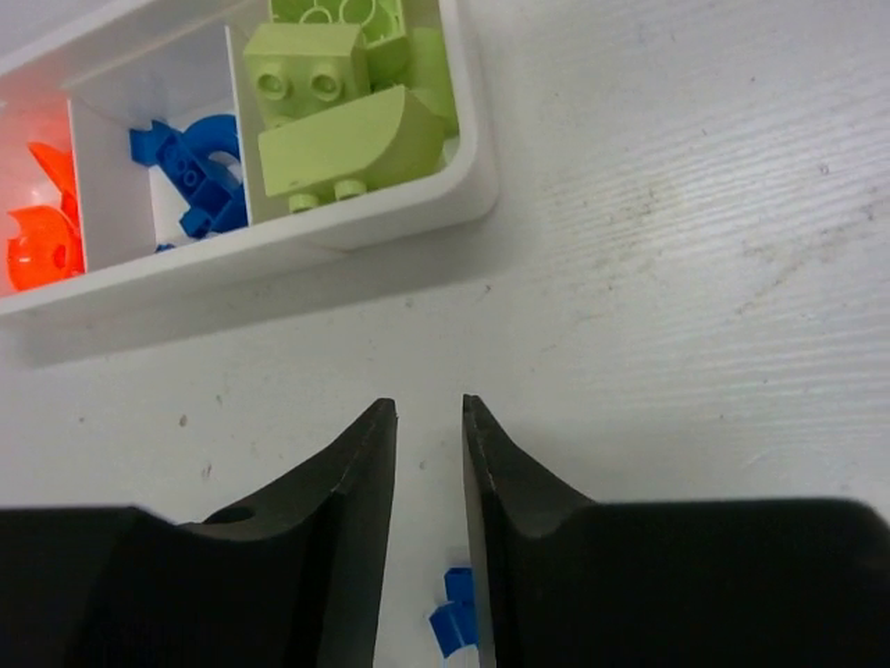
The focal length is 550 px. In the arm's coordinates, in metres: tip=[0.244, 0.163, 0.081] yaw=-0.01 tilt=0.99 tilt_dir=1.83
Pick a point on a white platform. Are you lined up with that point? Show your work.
White platform: at (665, 305)
Spot straight below the gripper: (495, 398)
Gap right in the image ~ 0.060 m
Gap up in the image ~ 0.032 m
Image right, in the arm's axes = (cos(yaw), sin(yaw)) = (cos(-0.01), sin(-0.01)) = (1.000, -0.010)
Image up, in the arm's axes = (-sin(yaw), cos(yaw)) = (0.010, 1.000)
Move = gap right * image right + gap up * image up = 0.060 * (1.000, -0.010) + 0.032 * (0.010, 1.000) = (0.060, 0.031) m
New position = tip + move = (0.244, 0.163) + (0.060, 0.031) = (0.304, 0.194) m
Distance to move = sqrt(0.060**2 + 0.031**2) = 0.068 m
Lined up (within 0.02 m)? 0.068 >= 0.02, so no
